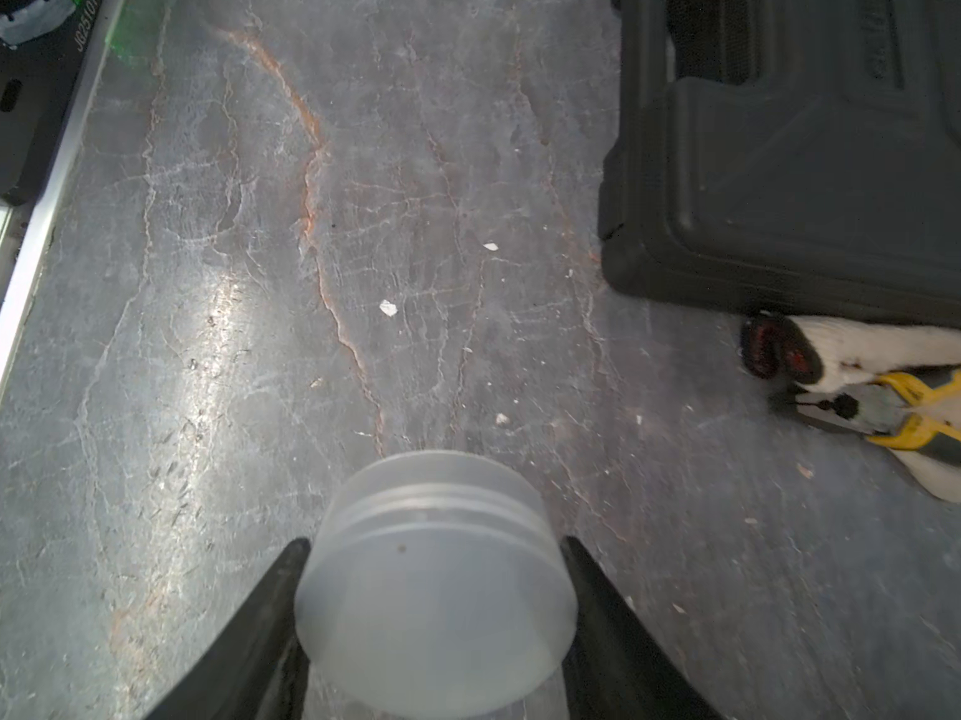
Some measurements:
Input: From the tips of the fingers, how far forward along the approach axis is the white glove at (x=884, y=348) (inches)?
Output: 4.3 inches
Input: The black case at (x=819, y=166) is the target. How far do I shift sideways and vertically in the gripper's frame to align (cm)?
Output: 14.9 centimeters right / 7.0 centimeters up
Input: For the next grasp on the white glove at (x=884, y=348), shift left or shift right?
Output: right
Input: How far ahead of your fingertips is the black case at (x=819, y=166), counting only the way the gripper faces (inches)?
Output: 4.5 inches
